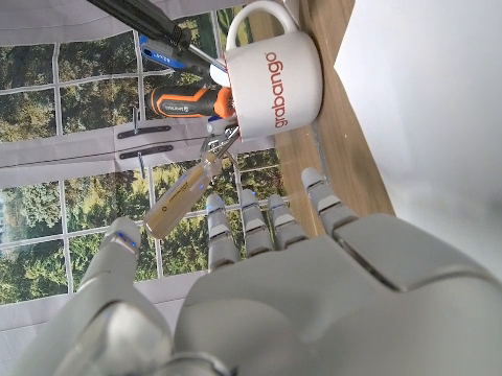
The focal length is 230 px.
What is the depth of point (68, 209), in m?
0.52
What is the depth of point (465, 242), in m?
0.11
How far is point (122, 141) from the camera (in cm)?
54.0
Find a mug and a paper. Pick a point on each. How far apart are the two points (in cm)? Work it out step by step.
Mug: at (274, 77), depth ~ 22.0 cm
Paper: at (462, 115), depth ~ 10.0 cm
Gap in the image plane ~ 9.0 cm
Depth gap = 22.0 - 10.0 = 12.0 cm
Distance = sqrt(gap in the image plane**2 + depth gap**2) = sqrt(9.0**2 + 12.0**2) = 15.0 cm
